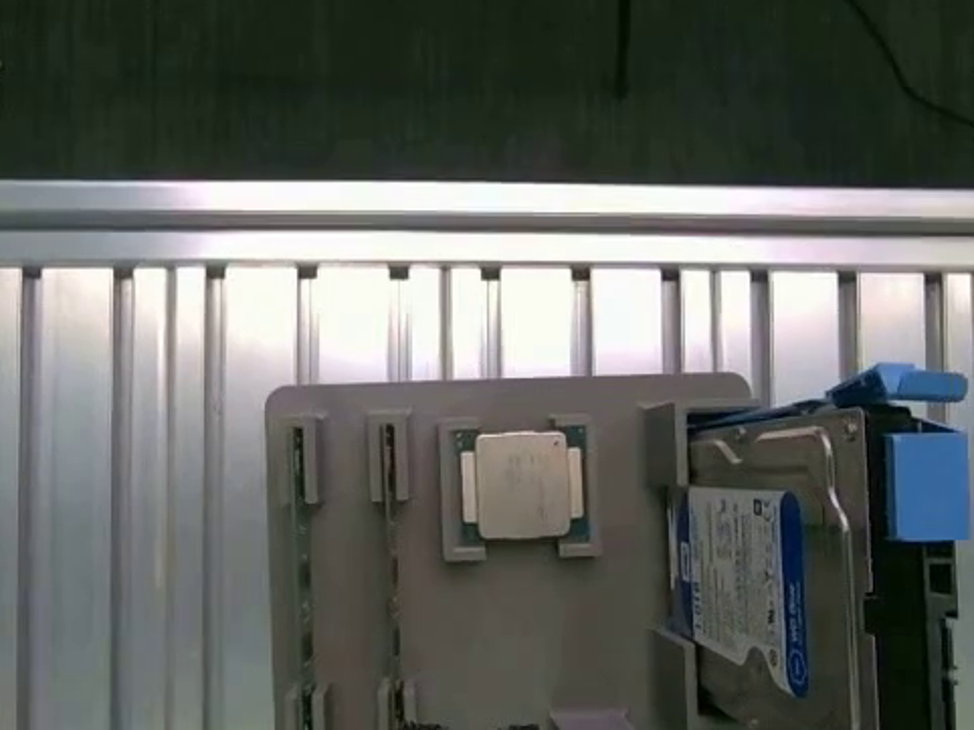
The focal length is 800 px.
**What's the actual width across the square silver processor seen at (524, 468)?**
3.9 centimeters

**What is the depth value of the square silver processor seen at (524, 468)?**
32.4 centimeters

